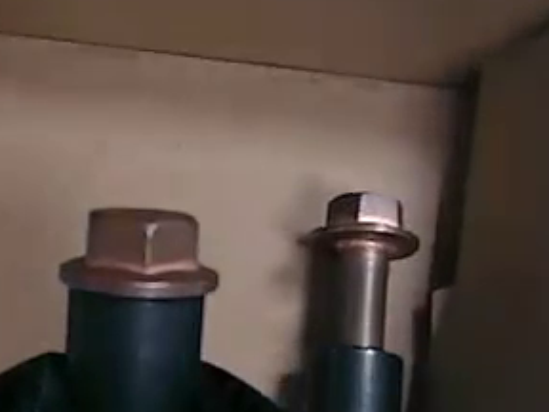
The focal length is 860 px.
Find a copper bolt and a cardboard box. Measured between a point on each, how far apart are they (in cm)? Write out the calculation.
Copper bolt: at (142, 252), depth ≈ 12.0 cm
Cardboard box: at (27, 56), depth ≈ 21.6 cm
Offset in the image plane ≈ 5.9 cm
Depth offset = 21.6 - 12.0 = 9.6 cm
Total distance = sqrt(offset in the image plane^2 + depth offset^2) = sqrt(5.9^2 + 9.6^2) = 11.3 cm
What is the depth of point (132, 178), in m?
0.199
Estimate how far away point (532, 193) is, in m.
0.151
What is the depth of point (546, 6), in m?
0.157
